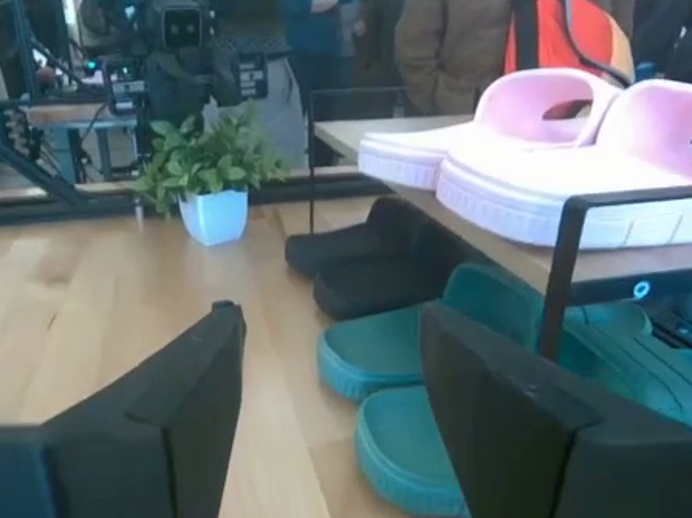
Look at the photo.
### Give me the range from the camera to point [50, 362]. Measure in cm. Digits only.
37

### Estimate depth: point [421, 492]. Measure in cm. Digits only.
27

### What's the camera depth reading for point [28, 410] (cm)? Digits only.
32

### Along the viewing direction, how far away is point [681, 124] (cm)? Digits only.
29

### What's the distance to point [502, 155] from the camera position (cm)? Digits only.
28

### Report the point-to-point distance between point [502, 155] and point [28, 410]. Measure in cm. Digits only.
35

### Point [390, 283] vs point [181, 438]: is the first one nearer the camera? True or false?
false

